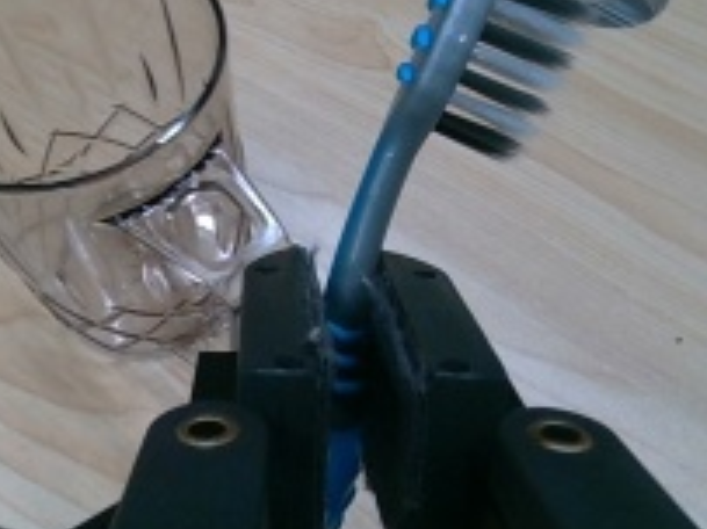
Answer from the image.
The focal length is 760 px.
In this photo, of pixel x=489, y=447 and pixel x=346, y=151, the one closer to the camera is pixel x=489, y=447.
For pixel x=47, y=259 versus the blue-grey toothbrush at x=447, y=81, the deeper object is pixel x=47, y=259.
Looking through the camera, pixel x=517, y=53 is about 10cm away.
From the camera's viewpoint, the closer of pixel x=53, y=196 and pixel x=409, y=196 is pixel x=53, y=196.
